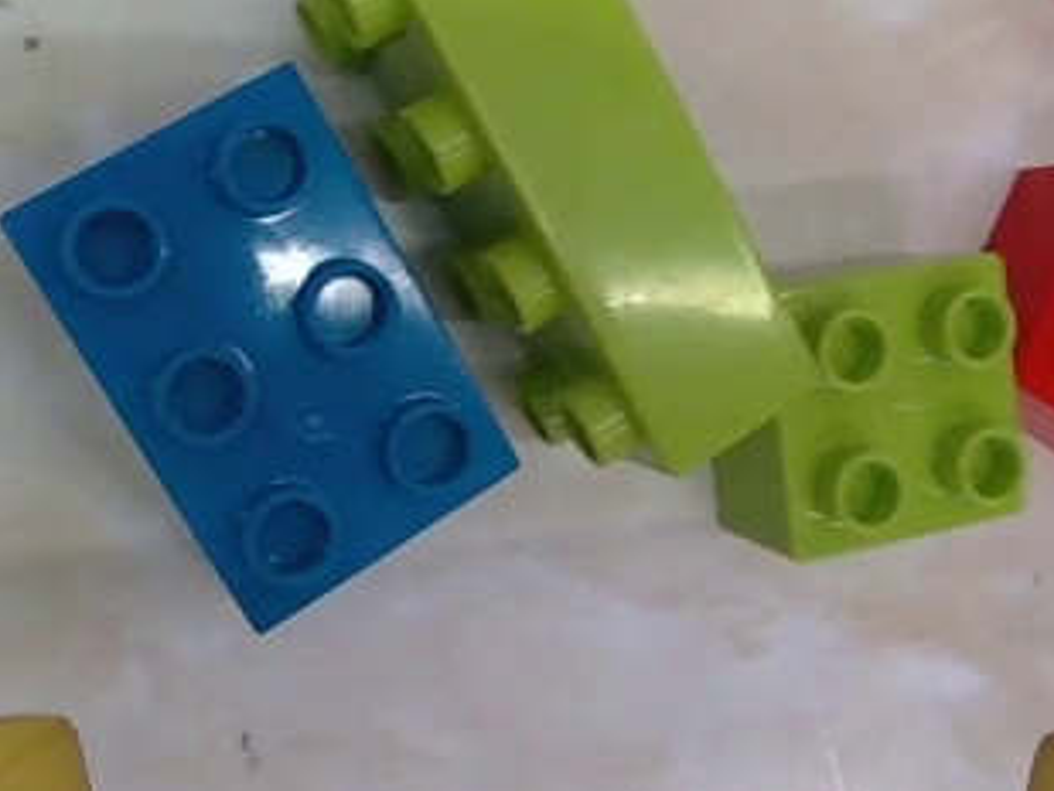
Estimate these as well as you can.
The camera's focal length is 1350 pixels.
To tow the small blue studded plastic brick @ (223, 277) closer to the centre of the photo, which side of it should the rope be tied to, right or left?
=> right
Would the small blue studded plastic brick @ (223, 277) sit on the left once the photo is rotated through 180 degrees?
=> no
